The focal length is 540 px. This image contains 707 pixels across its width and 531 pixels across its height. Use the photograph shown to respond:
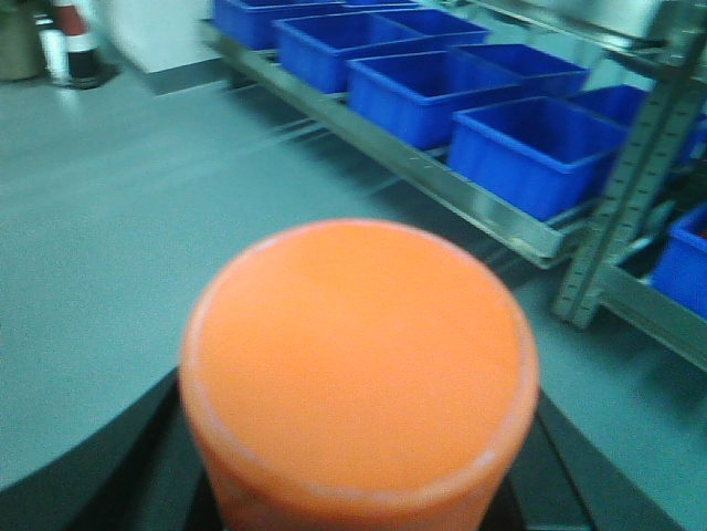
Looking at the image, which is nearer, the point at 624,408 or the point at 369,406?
the point at 369,406

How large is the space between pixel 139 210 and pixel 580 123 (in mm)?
1431

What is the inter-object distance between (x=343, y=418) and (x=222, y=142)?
2263 mm

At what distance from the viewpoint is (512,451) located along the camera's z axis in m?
0.073

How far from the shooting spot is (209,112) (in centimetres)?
243.6

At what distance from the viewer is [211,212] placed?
188.3 cm

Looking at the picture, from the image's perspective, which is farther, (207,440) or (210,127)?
(210,127)

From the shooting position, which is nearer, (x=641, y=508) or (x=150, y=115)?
(x=641, y=508)

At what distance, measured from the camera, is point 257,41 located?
2.006 metres

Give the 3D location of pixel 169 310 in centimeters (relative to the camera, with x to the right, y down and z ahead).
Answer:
(-48.5, 20.0, 153.6)

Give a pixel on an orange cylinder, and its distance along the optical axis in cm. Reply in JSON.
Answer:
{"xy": [359, 344], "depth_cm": 8.3}

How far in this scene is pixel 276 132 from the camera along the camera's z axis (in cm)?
233.0

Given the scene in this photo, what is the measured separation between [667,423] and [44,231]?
1.851 meters

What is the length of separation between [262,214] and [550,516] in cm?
184.3

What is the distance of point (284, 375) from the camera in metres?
0.079

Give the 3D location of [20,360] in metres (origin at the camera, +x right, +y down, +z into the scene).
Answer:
(-0.807, 0.304, 1.387)

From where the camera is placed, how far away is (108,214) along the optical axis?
6.060 feet

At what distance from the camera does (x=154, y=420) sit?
94 mm
